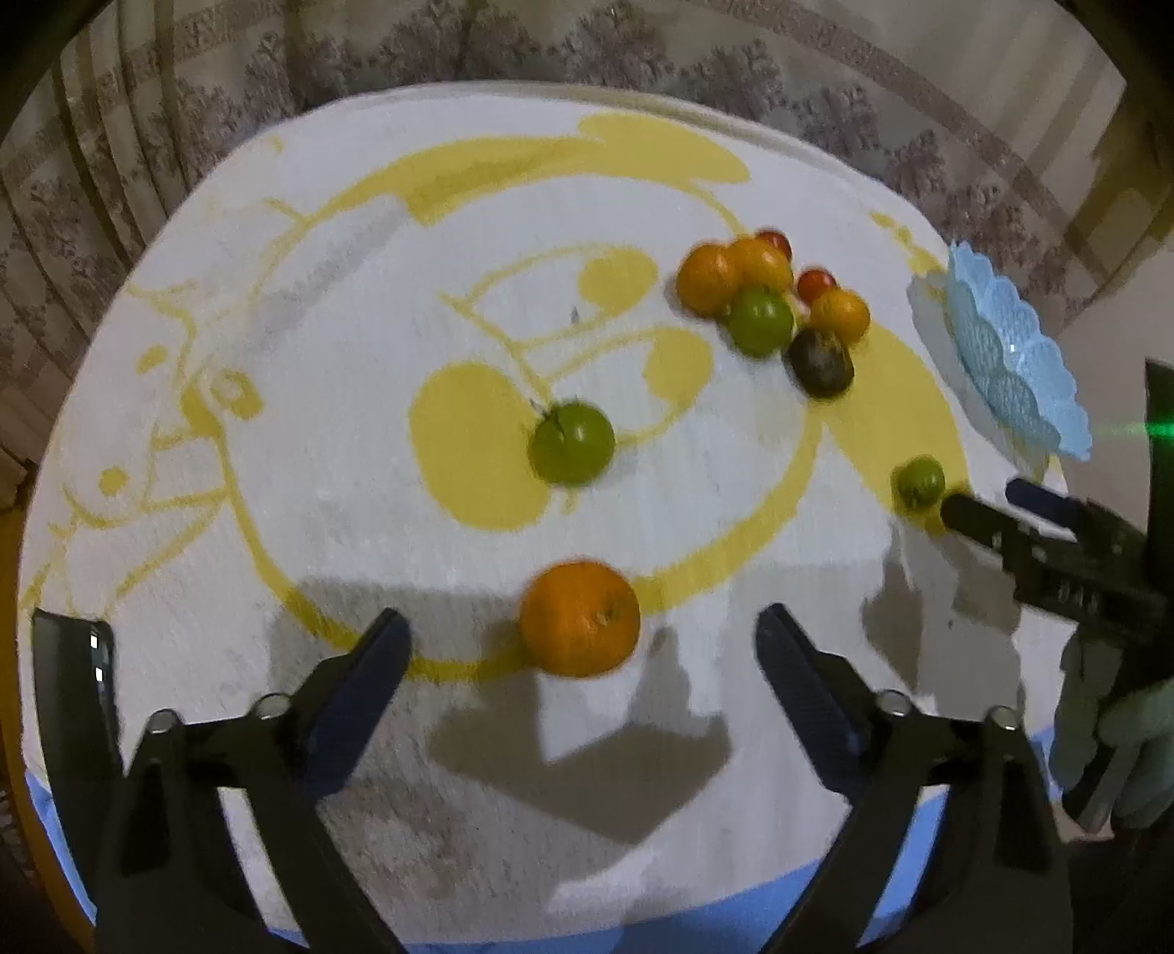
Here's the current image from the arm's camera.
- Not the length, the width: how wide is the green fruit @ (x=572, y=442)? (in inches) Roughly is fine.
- 1 inch
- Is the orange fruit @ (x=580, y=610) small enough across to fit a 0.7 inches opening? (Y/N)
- N
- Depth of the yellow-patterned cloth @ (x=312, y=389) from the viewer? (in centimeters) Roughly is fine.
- 17 centimeters
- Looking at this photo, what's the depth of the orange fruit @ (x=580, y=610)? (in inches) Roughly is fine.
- 5 inches
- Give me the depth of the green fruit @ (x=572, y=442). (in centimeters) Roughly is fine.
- 16 centimeters
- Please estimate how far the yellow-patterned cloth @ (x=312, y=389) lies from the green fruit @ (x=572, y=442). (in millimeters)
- 117 millimeters
